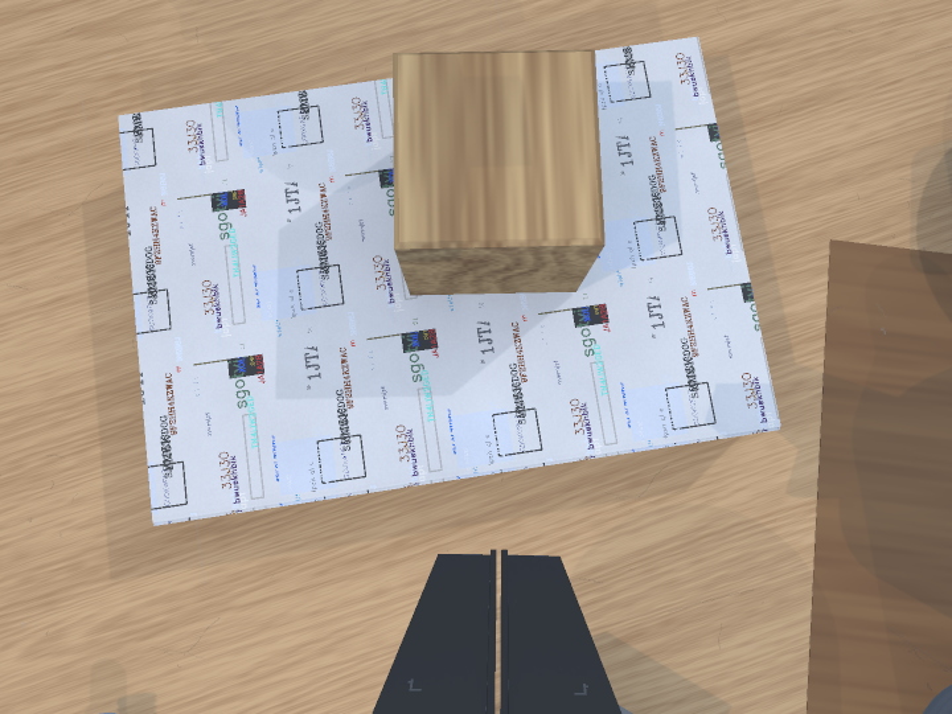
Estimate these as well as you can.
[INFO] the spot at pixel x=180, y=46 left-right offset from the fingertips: left 12.4 centimetres
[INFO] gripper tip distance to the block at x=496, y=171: 10.9 centimetres
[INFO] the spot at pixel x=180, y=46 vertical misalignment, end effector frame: up 6.8 centimetres
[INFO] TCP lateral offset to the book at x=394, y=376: left 3.3 centimetres
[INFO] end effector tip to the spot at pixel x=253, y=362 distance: 14.4 centimetres
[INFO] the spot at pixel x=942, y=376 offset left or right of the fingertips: right 15.9 centimetres
